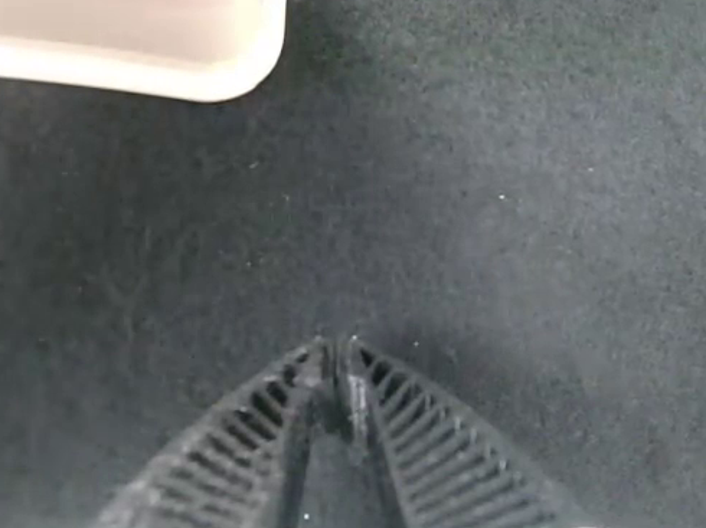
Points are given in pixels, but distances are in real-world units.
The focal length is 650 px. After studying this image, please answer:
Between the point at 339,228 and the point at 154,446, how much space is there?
0.194ft

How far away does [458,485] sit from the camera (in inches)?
3.68

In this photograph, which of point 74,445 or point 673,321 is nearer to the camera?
point 74,445

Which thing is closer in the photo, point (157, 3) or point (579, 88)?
point (157, 3)

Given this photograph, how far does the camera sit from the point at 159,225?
0.14 meters

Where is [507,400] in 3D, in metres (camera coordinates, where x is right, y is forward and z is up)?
(0.035, 0.145, -0.031)

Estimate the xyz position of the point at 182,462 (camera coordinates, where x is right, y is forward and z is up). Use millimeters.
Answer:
(-24, 95, -29)

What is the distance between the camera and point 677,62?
16.3cm

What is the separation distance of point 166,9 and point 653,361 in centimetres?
12.7

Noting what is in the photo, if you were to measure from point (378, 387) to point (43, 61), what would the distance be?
3.74 inches

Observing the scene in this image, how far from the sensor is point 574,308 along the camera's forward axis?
150 millimetres

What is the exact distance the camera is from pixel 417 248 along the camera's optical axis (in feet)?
0.48

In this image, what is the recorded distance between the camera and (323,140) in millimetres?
148

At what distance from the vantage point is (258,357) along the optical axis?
13.9 cm

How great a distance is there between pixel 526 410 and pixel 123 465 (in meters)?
0.09

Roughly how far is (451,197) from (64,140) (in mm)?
84

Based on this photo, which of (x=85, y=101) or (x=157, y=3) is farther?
(x=85, y=101)

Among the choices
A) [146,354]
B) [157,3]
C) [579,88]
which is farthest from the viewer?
[579,88]

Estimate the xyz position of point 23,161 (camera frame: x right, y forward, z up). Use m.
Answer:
(-0.068, 0.139, 0.021)

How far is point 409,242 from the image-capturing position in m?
0.15

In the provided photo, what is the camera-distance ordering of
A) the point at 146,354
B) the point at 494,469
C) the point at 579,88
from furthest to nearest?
the point at 579,88 → the point at 146,354 → the point at 494,469

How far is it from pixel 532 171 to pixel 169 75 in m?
0.08

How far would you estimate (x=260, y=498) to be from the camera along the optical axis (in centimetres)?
9.1
